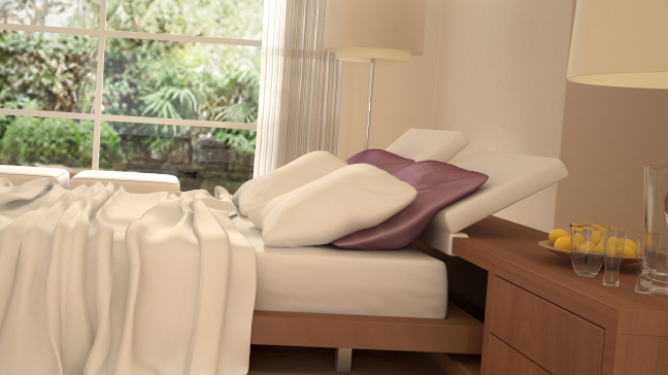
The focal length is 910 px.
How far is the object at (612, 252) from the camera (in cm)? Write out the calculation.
Endpoints: (615, 227), (612, 286)
Real size ≈ 15.7 cm
Apparent size = √((615 - 612)² + (286 - 227)²) = 59 px
Distance = focal length × real size / apparent size = 910 × 15.7 / 59 = 242.2 cm
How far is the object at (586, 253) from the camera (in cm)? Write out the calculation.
Endpoints: (588, 223), (585, 276)
Real size ≈ 15.0 cm
Apparent size = √((588 - 585)² + (276 - 223)²) = 53 px
Distance = focal length × real size / apparent size = 910 × 15.0 / 53 = 257.5 cm
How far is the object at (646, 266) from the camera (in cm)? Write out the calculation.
Endpoints: (649, 232), (645, 294)
Real size ≈ 15.9 cm
Apparent size = √((649 - 645)² + (294 - 232)²) = 62 px
Distance = focal length × real size / apparent size = 910 × 15.9 / 62 = 233.4 cm
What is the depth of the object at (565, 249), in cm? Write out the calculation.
Endpoints: (549, 240), (637, 251)
Real size ≈ 27.1 cm
Apparent size = √((637 - 549)² + (251 - 240)²) = 89 px
Distance = focal length × real size / apparent size = 910 × 27.1 / 89 = 277.1 cm
